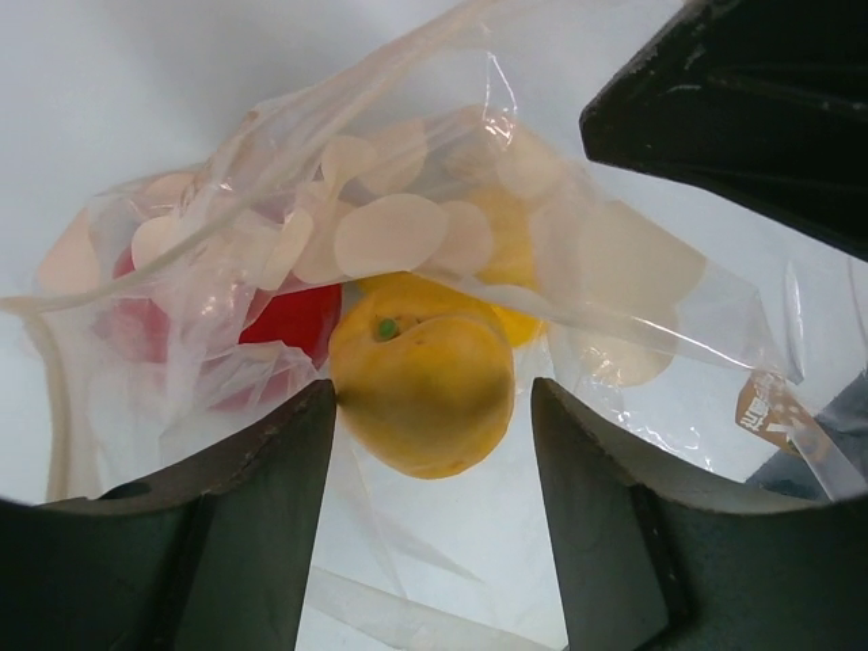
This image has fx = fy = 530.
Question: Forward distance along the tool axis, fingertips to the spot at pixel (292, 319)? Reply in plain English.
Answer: The approach depth from the fingertips to the spot at pixel (292, 319) is about 3.5 cm.

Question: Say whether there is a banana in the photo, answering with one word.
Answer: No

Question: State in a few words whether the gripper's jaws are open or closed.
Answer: Open

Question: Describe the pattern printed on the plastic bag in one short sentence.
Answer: The bag has pale beige, rounded spots on clear plastic.

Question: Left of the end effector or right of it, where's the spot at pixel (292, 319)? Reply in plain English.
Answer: Measured against the claw, the spot at pixel (292, 319) lies left.

